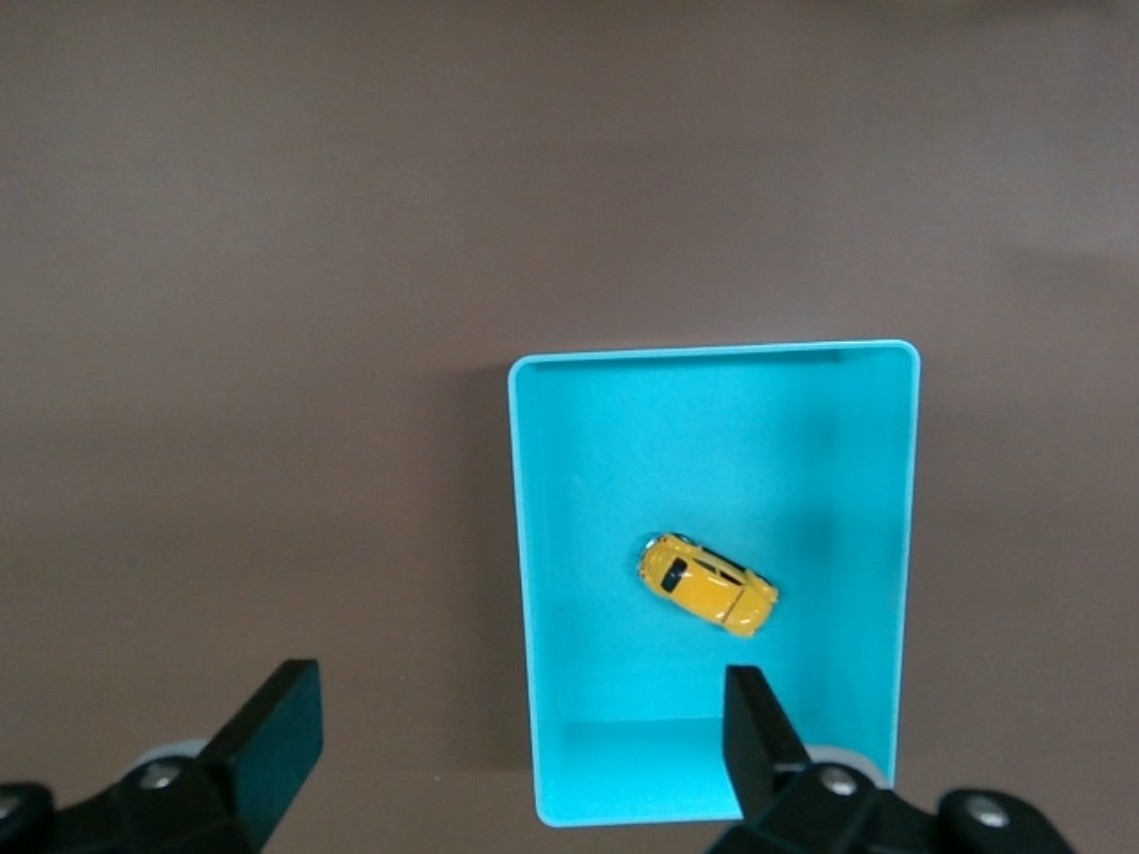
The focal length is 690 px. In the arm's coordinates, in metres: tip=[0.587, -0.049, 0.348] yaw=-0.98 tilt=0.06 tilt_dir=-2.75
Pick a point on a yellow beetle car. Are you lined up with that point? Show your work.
Yellow beetle car: at (714, 588)
Spot straight below the gripper: (560, 426)
Offset right in the picture ≈ 0.111 m
Offset up in the picture ≈ -0.115 m
Picture right, in the arm's axes = (cos(yaw), sin(yaw)) = (cos(-0.98), sin(-0.98)) = (0.557, -0.830)
Picture up, in the arm's axes = (-sin(yaw), cos(yaw)) = (0.830, 0.557)
Move = offset right × picture right + offset up × picture up = 0.111 × (0.557, -0.830) + (-0.115) × (0.830, 0.557) = (-0.034, -0.156) m
New position = tip + move = (0.587, -0.049) + (-0.034, -0.156) = (0.553, -0.205) m
Distance to move = √((-0.034)² + (-0.156)²) = 0.160 m
Lined up (within 0.02 m)? 0.160 ≥ 0.02, so no
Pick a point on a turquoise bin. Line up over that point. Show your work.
Turquoise bin: at (769, 452)
Spot straight below the gripper: (560, 426)
Offset right in the picture ≈ 0.156 m
Offset up in the picture ≈ -0.021 m
Picture right, in the arm's axes = (cos(yaw), sin(yaw)) = (cos(-0.98), sin(-0.98)) = (0.557, -0.830)
Picture up, in the arm's axes = (-sin(yaw), cos(yaw)) = (0.830, 0.557)
Move = offset right × picture right + offset up × picture up = 0.156 × (0.557, -0.830) + (-0.021) × (0.830, 0.557) = (0.069, -0.141) m
New position = tip + move = (0.587, -0.049) + (0.069, -0.141) = (0.656, -0.190) m
Distance to move = √(0.069² + (-0.141)²) = 0.157 m
Already lined up (within 0.02 m)? 0.157 ≥ 0.02, so no
